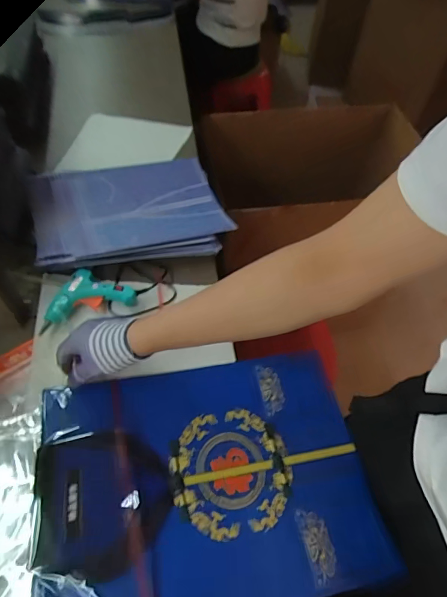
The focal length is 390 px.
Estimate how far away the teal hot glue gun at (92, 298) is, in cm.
59.5
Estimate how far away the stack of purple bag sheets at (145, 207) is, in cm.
70.3
